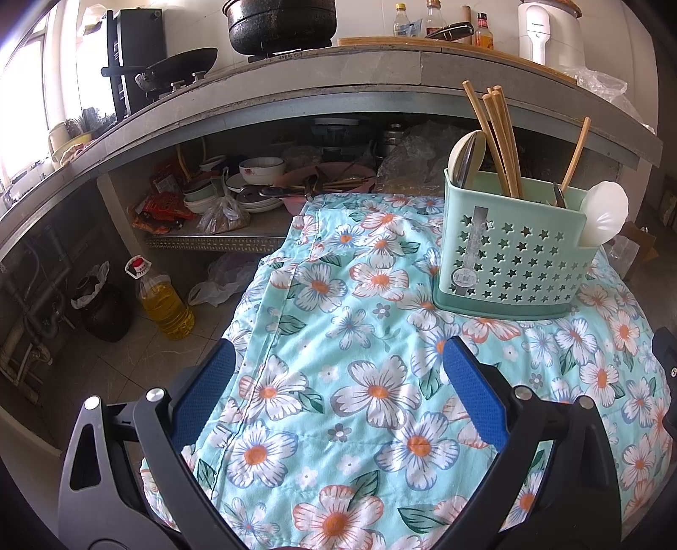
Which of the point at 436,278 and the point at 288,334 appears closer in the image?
the point at 288,334

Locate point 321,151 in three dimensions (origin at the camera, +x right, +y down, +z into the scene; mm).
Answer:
(-59, -379, 779)

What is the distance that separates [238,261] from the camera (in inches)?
42.00

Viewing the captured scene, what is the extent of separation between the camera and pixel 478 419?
0.230ft

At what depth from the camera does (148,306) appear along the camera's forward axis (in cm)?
74.1

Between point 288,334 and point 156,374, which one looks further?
point 156,374

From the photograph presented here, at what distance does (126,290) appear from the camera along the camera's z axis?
853 mm

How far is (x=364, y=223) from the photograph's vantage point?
0.38 metres

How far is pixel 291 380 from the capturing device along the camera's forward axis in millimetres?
222

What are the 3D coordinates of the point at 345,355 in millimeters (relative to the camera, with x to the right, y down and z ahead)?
(5, 81, 235)

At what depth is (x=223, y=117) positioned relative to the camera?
1.347 feet

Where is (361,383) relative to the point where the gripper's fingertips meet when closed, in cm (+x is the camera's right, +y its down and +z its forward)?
(1.9, 6.6, 8.3)

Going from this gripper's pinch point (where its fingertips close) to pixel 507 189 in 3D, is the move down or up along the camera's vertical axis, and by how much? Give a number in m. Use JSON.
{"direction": "up", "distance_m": 0.103}

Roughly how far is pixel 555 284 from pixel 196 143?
1.28 m

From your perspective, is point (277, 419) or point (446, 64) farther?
point (446, 64)

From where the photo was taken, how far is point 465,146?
0.18 meters

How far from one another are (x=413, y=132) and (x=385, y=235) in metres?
0.34

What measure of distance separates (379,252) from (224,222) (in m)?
0.55

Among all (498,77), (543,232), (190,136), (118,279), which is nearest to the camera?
(543,232)

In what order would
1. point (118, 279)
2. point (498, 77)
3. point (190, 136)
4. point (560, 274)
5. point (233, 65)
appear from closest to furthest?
1. point (560, 274)
2. point (498, 77)
3. point (190, 136)
4. point (233, 65)
5. point (118, 279)

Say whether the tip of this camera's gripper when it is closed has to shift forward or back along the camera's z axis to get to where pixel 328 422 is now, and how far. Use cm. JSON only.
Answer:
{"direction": "forward", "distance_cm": 5.8}

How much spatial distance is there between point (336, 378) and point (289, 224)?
525 millimetres

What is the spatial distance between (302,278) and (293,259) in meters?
0.08

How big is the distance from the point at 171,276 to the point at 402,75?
1033mm

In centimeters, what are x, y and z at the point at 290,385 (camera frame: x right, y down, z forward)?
(-4.6, 10.8, 21.9)

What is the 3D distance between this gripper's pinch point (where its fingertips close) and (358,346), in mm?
118

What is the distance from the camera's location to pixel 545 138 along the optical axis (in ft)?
1.45
